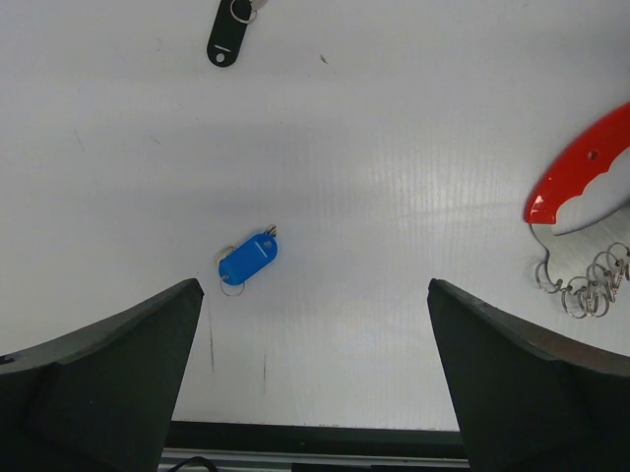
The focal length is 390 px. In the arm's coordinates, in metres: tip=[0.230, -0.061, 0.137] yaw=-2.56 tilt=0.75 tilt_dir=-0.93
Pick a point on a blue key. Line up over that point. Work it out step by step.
Blue key: at (259, 250)
Going straight down, the gripper lands at: (326, 240)
Error right in the image ≈ -0.047 m
Error up in the image ≈ -0.006 m
Image right, in the arm's axes = (cos(yaw), sin(yaw)) = (cos(-2.56), sin(-2.56)) = (-0.836, -0.549)
Image up, in the arm's axes = (-sin(yaw), cos(yaw)) = (0.549, -0.836)
Move = error right × image right + error up × image up = -0.047 × (-0.836, -0.549) + (-0.006) × (0.549, -0.836) = (0.036, 0.031) m
Target = tip + move = (0.230, -0.061) + (0.036, 0.031) = (0.266, -0.030) m
Distance to move = √(0.036² + 0.031²) = 0.048 m
Lined up to begin with (within 0.02 m)? 0.048 ≥ 0.02, so no
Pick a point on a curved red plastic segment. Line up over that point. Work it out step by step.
Curved red plastic segment: at (589, 156)
Going straight down, the gripper lands at: (326, 240)
Error right in the image ≈ 0.179 m
Error up in the image ≈ 0.058 m
Image right, in the arm's axes = (cos(yaw), sin(yaw)) = (cos(-2.56), sin(-2.56)) = (-0.836, -0.549)
Image up, in the arm's axes = (-sin(yaw), cos(yaw)) = (0.549, -0.836)
Move = error right × image right + error up × image up = 0.179 × (-0.836, -0.549) + 0.058 × (0.549, -0.836) = (-0.118, -0.147) m
Target = tip + move = (0.230, -0.061) + (-0.118, -0.147) = (0.112, -0.208) m
Distance to move = √((-0.118)² + (-0.147)²) = 0.189 m
Lined up to begin with (within 0.02 m)? 0.189 ≥ 0.02, so no
